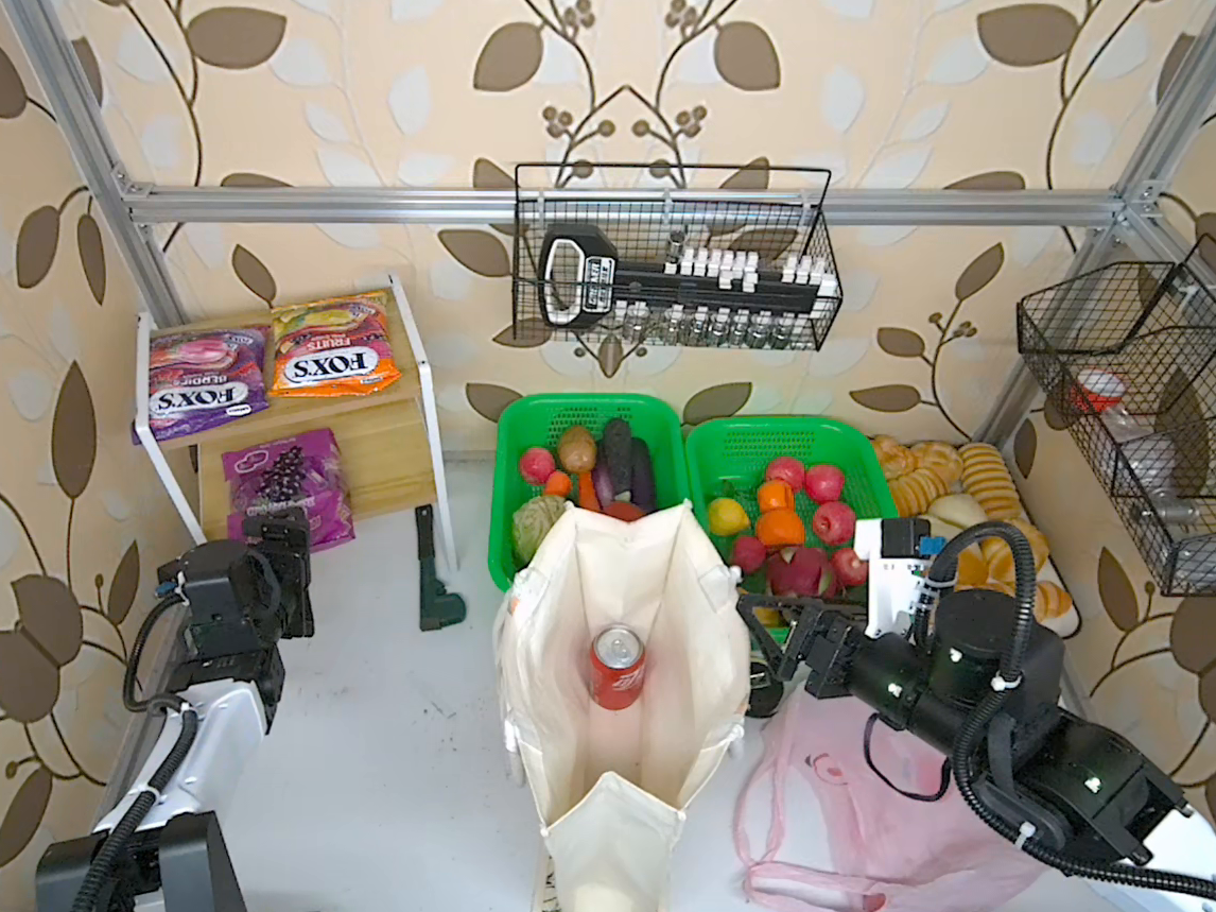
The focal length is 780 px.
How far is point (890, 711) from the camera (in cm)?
56.0
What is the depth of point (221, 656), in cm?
67.1
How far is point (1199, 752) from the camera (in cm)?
85.2
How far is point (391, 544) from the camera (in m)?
1.106
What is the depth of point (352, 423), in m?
1.082
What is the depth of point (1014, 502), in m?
1.130
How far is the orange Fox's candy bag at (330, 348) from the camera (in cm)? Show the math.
Actual size ≈ 12.4 cm
Edge pixels: (272, 356), (389, 340)
Apparent size = √((389 − 272)² + (356 − 340)²) = 118 px
Distance = focal length × actual size / apparent size = 780 × 12.4 / 118 = 82.0 cm
